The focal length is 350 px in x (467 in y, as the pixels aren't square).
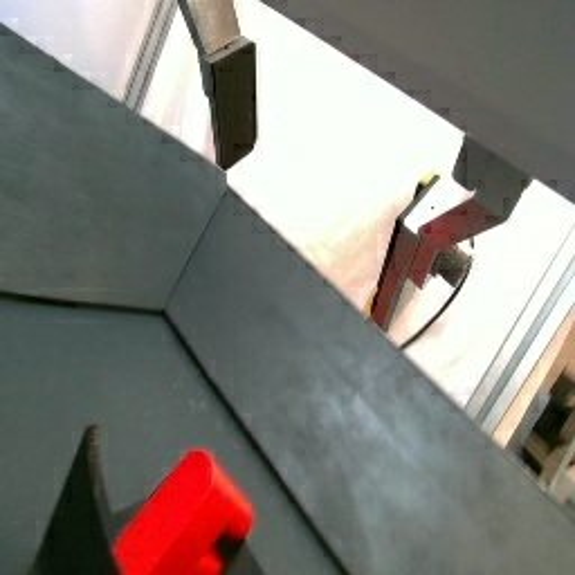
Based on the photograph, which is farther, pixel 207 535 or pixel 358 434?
pixel 358 434

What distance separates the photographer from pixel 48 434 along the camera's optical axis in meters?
0.262

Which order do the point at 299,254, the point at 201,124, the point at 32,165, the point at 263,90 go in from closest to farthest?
1. the point at 32,165
2. the point at 299,254
3. the point at 263,90
4. the point at 201,124

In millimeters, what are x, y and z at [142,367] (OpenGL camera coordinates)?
(-153, -64, -389)

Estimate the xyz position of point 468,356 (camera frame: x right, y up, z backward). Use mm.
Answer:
(269, -71, -500)

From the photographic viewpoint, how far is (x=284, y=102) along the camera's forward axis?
712 millimetres

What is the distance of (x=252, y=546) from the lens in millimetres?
301

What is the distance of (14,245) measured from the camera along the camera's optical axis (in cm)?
34.0

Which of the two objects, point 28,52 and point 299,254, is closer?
point 28,52

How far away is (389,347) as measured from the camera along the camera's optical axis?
0.462 m

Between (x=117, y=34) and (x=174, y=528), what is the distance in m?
0.984

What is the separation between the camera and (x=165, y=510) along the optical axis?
0.540 ft

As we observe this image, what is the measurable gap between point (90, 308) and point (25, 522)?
0.225m

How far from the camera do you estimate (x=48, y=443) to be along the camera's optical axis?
0.843ft

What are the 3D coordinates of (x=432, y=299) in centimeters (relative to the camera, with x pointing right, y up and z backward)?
(23.4, -1.1, -54.1)

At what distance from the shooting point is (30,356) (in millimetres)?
305

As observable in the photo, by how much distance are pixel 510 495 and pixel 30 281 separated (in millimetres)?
524

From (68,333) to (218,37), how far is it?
0.310 meters

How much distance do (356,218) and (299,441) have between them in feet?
1.026

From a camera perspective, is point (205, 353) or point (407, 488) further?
point (205, 353)

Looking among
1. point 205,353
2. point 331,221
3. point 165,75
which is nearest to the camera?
point 205,353

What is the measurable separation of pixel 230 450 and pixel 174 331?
0.551ft

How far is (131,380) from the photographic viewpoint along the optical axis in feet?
1.189
